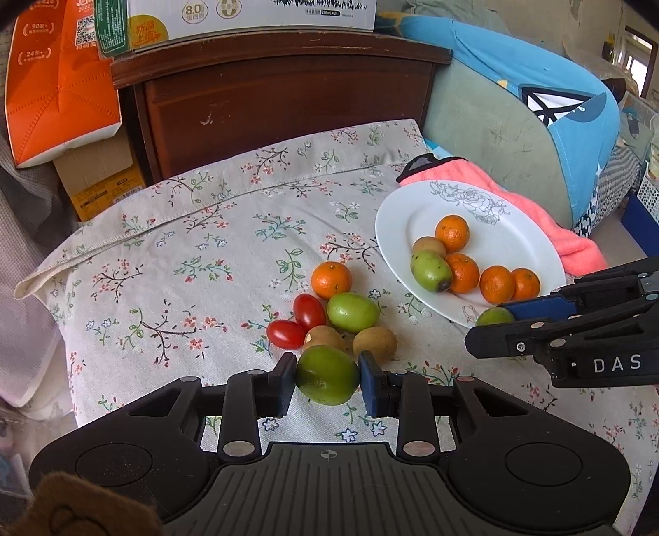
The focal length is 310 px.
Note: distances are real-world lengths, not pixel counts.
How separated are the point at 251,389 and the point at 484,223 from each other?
305mm

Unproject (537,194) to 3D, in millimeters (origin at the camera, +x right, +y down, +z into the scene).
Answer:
(316, -137, 377)

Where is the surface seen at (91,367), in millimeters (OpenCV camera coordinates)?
(-182, 63, 176)

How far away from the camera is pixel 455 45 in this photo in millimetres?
366

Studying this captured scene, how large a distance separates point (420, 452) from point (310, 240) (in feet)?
0.773

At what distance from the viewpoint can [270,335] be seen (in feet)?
0.654

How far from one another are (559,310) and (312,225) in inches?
8.77

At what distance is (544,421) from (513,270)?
0.211m

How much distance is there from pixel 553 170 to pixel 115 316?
54.8 cm

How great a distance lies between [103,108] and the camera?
10.24 inches

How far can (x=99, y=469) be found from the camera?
4.2 cm

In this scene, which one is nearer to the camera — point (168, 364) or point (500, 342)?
point (500, 342)

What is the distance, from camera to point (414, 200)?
0.312 metres

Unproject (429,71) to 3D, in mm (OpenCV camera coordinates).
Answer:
(166, -356, 406)

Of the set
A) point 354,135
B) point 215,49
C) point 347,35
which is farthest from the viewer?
point 354,135

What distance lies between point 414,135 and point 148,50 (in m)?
0.411

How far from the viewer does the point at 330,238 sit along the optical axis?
0.278 metres

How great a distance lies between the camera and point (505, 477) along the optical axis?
0.047 metres

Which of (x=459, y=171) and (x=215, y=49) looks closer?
(x=215, y=49)

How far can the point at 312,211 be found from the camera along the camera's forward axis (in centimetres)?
30.7

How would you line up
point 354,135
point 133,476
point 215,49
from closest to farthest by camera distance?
point 133,476 < point 215,49 < point 354,135

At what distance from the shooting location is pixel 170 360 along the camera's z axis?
0.627 ft

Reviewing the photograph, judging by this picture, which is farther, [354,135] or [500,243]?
[354,135]
